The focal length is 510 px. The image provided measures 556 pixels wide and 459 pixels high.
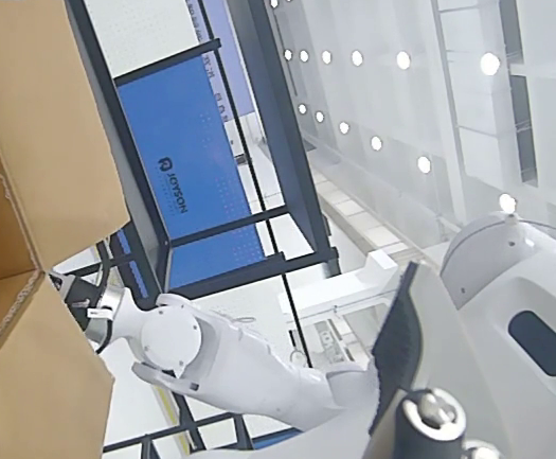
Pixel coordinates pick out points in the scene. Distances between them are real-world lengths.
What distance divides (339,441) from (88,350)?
0.767ft

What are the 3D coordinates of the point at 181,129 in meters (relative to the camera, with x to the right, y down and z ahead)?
(-0.583, -0.613, 3.097)

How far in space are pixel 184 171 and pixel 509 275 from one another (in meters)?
2.85

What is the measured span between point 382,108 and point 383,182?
0.97 meters

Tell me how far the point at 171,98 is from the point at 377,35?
170.87 inches

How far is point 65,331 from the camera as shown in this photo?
0.40m

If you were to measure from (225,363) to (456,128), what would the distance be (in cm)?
623.1

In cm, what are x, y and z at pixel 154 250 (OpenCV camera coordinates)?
(-26.8, 4.6, 109.2)

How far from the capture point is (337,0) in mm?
6910

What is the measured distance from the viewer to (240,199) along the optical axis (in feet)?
10.90

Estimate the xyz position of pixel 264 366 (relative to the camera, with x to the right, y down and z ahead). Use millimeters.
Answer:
(-16, 166, 625)

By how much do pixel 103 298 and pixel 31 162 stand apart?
0.21 meters

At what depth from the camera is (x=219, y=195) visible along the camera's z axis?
3.28 metres

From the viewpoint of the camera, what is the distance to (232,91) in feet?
10.16

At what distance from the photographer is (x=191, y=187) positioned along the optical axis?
3.23m

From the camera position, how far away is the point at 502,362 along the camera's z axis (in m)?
0.41

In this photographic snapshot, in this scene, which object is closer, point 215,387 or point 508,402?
point 508,402

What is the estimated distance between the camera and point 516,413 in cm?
37.6

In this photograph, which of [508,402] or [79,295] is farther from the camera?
[79,295]

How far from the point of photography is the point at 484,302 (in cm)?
47.6
